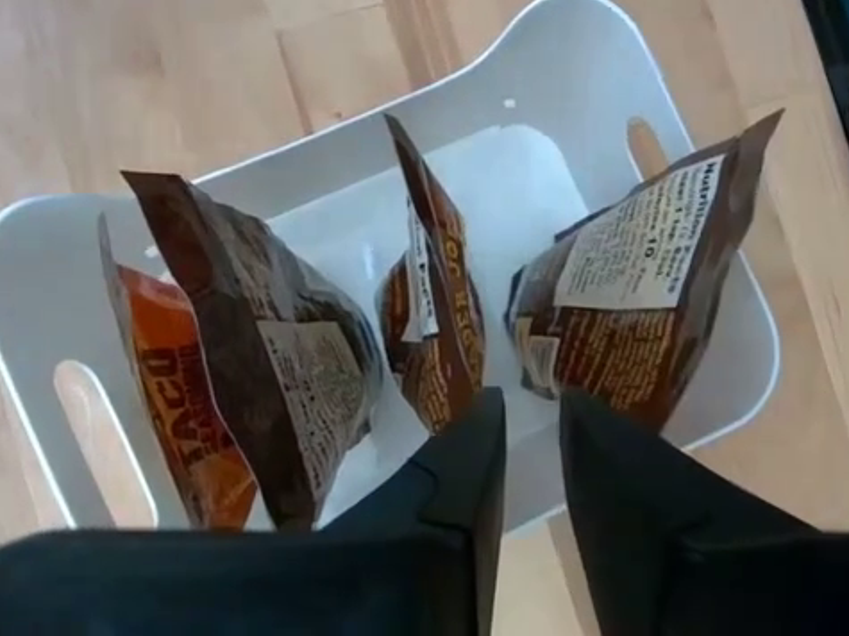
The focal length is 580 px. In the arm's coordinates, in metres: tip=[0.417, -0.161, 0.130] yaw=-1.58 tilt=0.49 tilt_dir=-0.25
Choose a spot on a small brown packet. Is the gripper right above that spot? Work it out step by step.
Small brown packet: pixel (612, 302)
Going straight down, the gripper lands at: (464, 406)
Offset right in the image ≈ 0.032 m
Offset up in the image ≈ 0.029 m
Image right, in the arm's axes = (cos(yaw), sin(yaw)) = (cos(-1.58), sin(-1.58)) = (-0.009, -1.000)
Image up, in the arm's axes = (-sin(yaw), cos(yaw)) = (1.000, -0.009)
Move = offset right × image right + offset up × image up = 0.032 × (-0.009, -1.000) + 0.029 × (1.000, -0.009) = (0.029, -0.032) m
Target = tip + move = (0.417, -0.161) + (0.029, -0.032) = (0.446, -0.193) m
Distance to move = √(0.029² + (-0.032)²) = 0.043 m
Lined up (within 0.02 m)? 0.043 ≥ 0.02, so no
